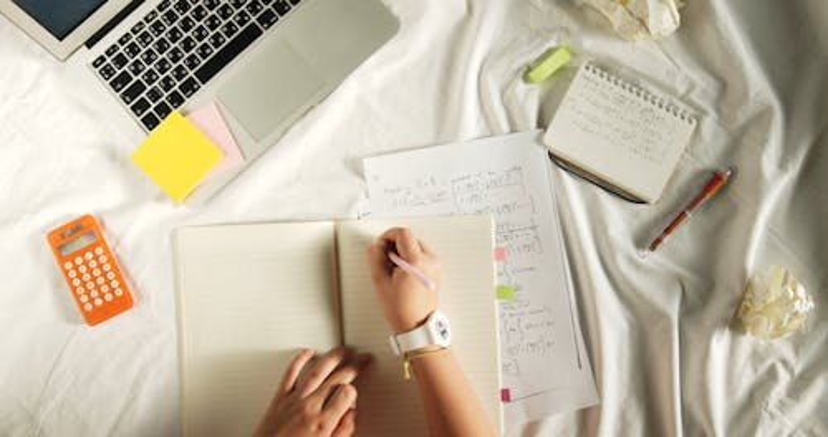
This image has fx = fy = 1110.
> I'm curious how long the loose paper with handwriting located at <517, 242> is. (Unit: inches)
13.2
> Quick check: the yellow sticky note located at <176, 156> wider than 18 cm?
No
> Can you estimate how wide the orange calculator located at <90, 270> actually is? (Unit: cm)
5.7
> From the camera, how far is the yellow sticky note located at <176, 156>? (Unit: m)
1.230
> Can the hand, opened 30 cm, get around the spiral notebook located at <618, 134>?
Yes
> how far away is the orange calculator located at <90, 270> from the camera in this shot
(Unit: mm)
1230
